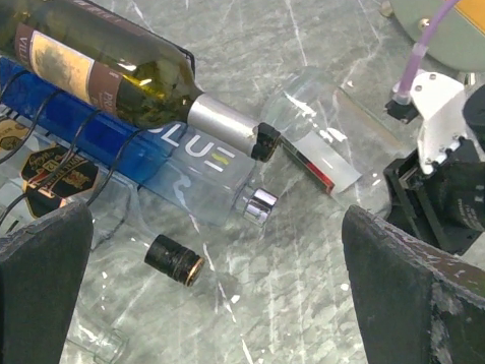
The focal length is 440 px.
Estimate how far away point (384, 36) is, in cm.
62.8
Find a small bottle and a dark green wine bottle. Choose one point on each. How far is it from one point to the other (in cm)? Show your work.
Small bottle: pixel (338, 139), depth ≈ 52.3 cm
Dark green wine bottle: pixel (89, 51), depth ≈ 33.5 cm
Offset across the image ≈ 24.2 cm
Depth offset = 52.3 - 33.5 = 18.8 cm
Straight-line distance = √(offset across the image² + depth offset²) = √(24.2² + 18.8²) = 30.6 cm
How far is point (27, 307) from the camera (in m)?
0.102
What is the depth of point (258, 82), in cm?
56.2
